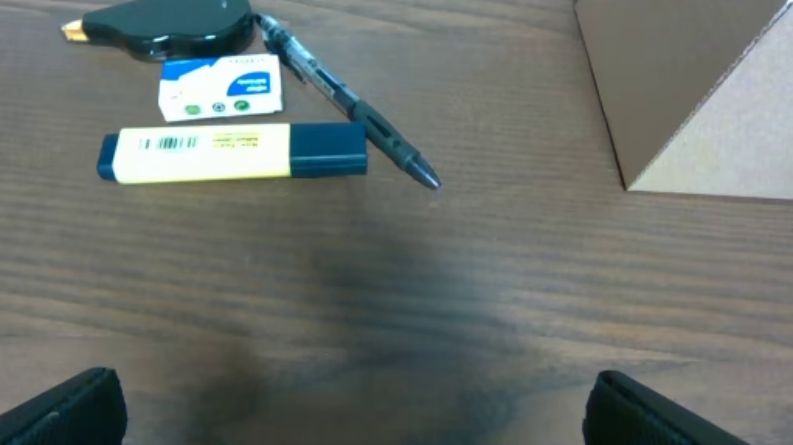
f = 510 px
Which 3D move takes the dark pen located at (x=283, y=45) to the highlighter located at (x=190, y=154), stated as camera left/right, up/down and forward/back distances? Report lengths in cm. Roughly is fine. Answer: 3 centimeters left, 6 centimeters down, 5 centimeters back
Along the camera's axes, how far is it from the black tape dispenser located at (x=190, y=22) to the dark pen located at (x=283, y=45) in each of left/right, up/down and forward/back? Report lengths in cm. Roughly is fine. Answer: 5 centimeters right, 1 centimeter down, 1 centimeter forward
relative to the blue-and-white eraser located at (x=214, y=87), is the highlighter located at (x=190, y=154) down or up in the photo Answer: down
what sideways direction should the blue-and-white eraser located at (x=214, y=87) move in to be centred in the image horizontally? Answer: right
